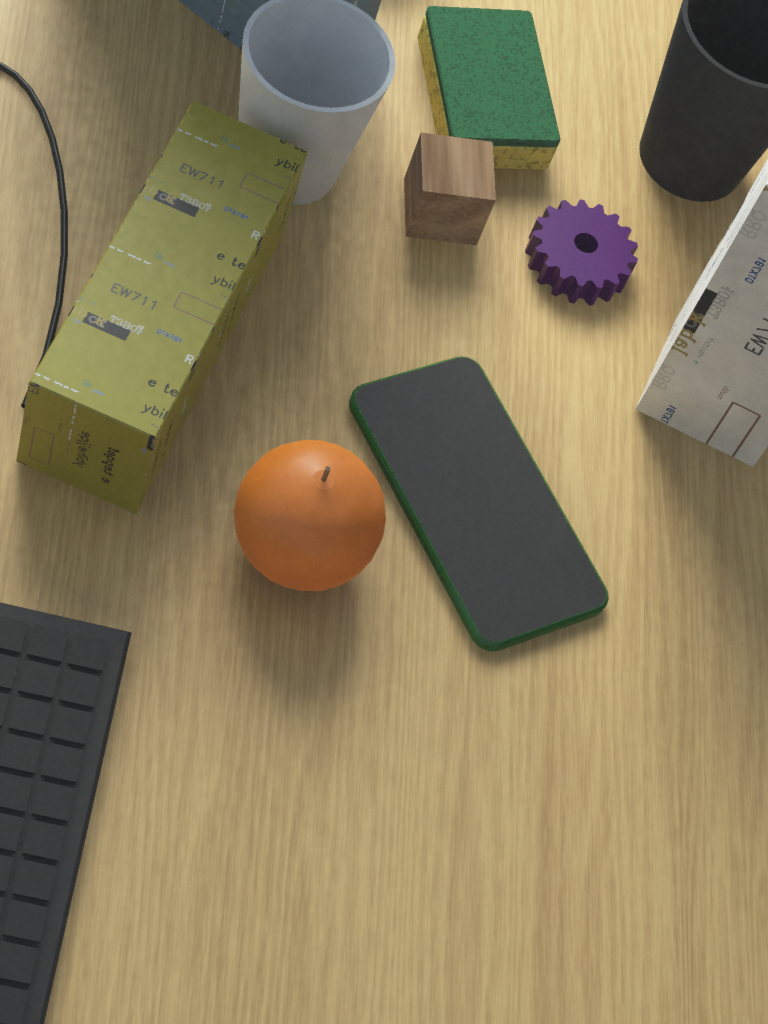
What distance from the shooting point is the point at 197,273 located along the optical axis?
1092 millimetres

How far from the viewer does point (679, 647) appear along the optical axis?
1130 mm

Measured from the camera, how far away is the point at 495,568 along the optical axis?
1119mm

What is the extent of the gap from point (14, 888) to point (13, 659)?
0.362 feet

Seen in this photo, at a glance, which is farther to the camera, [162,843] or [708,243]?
[708,243]

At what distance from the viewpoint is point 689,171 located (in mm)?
1260

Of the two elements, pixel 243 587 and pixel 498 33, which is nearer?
pixel 243 587

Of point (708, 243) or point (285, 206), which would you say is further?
point (708, 243)

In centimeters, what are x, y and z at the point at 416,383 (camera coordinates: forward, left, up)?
(116.6, -1.7, 6.7)

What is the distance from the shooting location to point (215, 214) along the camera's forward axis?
111.3cm

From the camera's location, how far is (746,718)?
3.666 ft

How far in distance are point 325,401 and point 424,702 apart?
17.4cm

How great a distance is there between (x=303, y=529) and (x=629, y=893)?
0.751ft

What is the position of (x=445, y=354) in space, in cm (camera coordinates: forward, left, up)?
(119.0, -3.3, 8.3)

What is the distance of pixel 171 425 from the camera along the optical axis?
1080 millimetres

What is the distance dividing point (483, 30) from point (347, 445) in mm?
283

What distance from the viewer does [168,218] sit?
1105 millimetres
